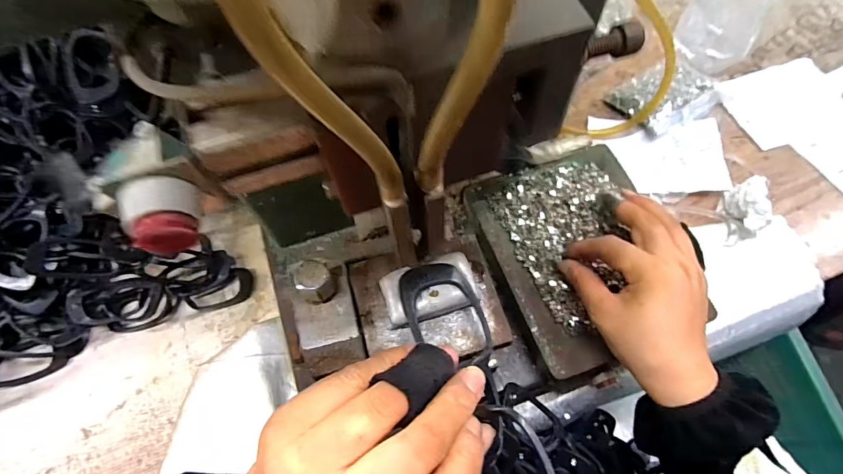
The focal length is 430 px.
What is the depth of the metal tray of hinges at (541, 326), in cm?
39.4
